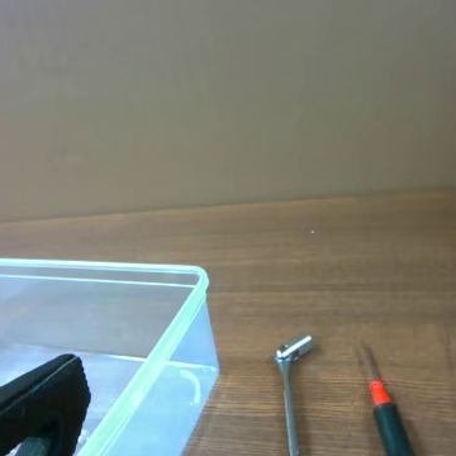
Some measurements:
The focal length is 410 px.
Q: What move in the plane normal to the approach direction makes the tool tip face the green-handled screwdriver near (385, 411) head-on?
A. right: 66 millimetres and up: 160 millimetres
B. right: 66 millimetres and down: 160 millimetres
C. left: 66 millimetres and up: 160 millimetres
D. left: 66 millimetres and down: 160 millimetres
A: B. right: 66 millimetres and down: 160 millimetres
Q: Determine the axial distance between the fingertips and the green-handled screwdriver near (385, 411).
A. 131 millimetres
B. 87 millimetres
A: A. 131 millimetres
